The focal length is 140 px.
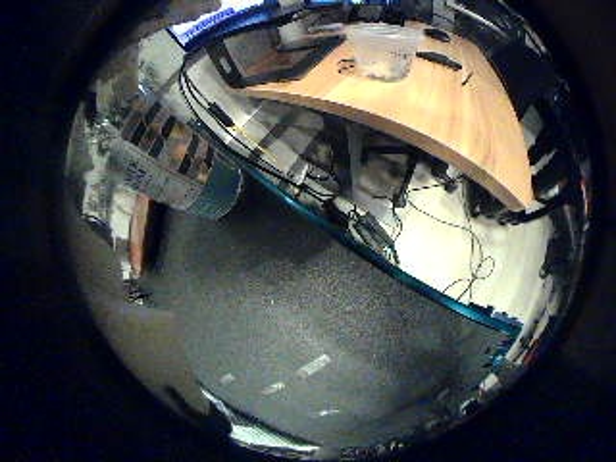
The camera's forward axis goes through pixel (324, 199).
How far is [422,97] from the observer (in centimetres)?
15.6

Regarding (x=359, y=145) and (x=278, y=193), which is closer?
(x=278, y=193)

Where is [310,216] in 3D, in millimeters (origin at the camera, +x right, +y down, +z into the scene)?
(-14, 19, 124)

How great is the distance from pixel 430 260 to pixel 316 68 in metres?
1.036

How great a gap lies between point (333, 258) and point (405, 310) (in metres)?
0.068

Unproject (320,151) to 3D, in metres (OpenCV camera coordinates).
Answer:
(-0.051, -0.310, 0.996)

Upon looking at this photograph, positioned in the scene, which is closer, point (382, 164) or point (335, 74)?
point (335, 74)

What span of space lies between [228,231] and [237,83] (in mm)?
385

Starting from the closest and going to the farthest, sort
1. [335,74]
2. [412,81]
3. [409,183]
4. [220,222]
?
[220,222]
[412,81]
[335,74]
[409,183]

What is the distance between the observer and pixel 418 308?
0.249 feet

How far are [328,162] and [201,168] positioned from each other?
0.937m

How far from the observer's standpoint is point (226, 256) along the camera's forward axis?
119 millimetres

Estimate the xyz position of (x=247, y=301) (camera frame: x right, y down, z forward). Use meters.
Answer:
(-0.072, 0.096, 0.100)

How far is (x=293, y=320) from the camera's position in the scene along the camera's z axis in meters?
0.090

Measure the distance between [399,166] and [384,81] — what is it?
857 mm

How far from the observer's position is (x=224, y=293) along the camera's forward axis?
106 mm

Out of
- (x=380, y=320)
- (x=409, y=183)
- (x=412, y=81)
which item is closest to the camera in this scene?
(x=380, y=320)

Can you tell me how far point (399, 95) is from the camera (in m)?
0.163

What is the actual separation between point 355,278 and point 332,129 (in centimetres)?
36.2

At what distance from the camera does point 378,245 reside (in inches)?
29.31

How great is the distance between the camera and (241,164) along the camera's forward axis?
0.505 ft

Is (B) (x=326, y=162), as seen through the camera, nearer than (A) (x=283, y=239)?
No

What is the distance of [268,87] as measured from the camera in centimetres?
23.9
